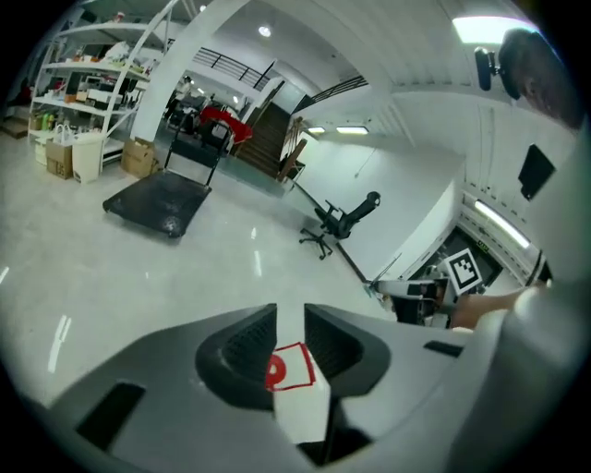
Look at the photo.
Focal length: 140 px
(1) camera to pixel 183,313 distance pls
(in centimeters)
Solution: roughly 54.1 cm
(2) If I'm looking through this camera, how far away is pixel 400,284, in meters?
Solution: roughly 0.200 m
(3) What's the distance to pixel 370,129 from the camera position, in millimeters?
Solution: roughly 2793 mm
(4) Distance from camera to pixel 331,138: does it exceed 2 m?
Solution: yes
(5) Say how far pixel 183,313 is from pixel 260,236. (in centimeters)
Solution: roughly 107.4 cm
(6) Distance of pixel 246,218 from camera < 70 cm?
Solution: no
